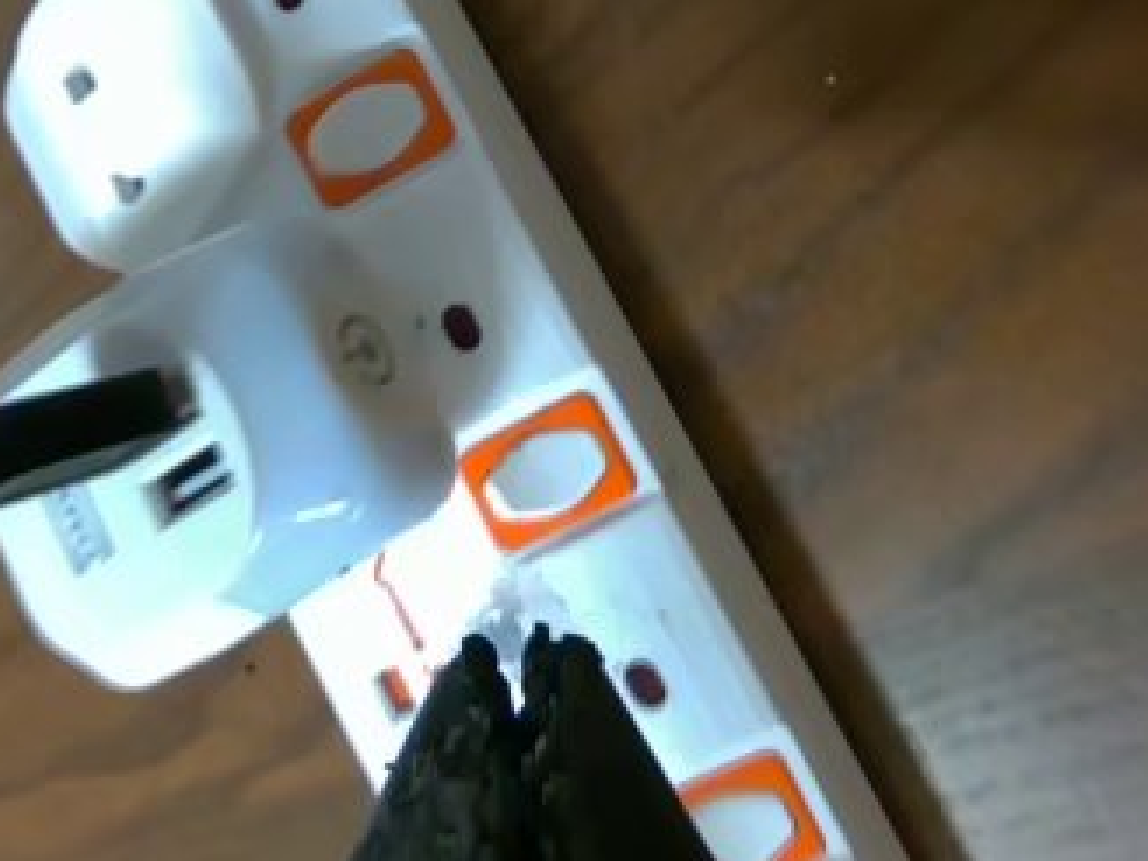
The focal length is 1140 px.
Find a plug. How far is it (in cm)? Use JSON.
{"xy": [162, 554], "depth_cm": 14.2}
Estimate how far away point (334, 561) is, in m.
0.139
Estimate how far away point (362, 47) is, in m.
0.159
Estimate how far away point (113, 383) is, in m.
0.130
